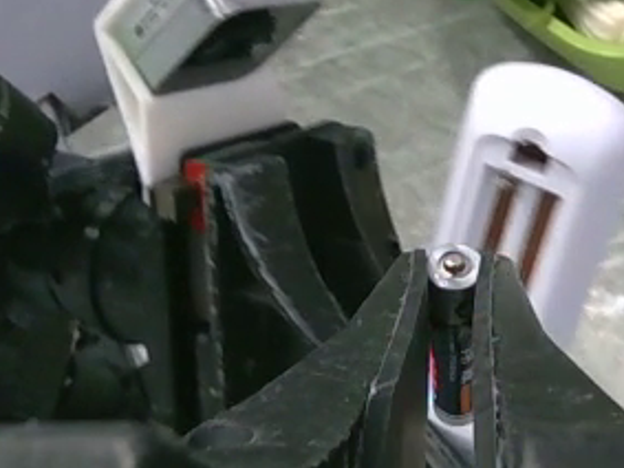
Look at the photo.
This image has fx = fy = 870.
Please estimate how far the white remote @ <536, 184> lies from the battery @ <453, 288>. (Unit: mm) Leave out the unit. 85
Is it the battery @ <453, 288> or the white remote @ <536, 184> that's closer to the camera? battery
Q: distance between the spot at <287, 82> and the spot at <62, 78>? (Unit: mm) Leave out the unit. 202
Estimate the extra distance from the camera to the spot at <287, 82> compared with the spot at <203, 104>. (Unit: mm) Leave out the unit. 425
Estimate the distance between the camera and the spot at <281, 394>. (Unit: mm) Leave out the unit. 91
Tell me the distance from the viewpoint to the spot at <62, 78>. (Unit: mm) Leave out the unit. 762
